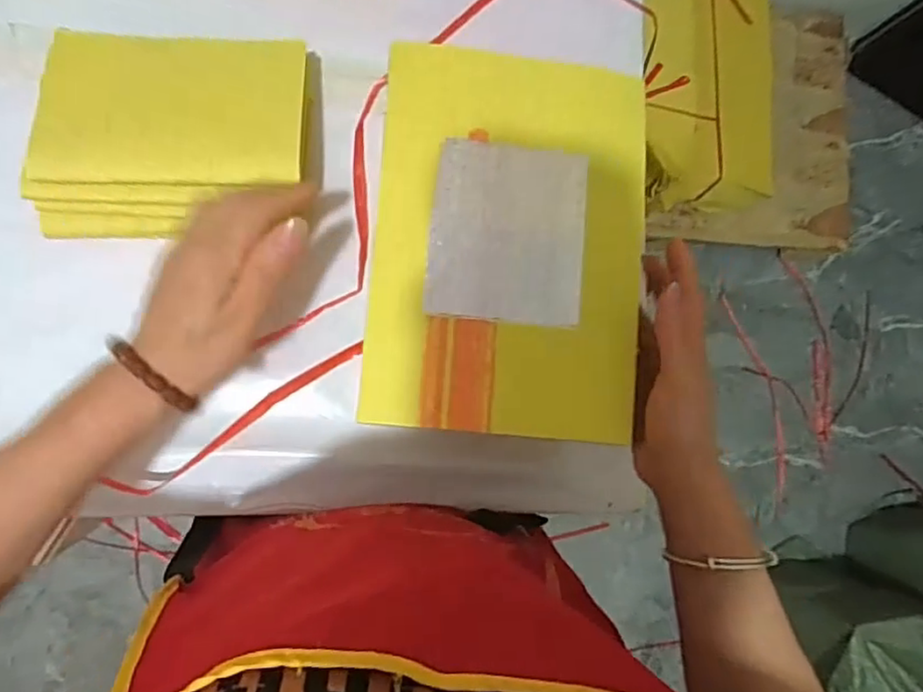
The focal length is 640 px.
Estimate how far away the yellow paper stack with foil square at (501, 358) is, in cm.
37.6
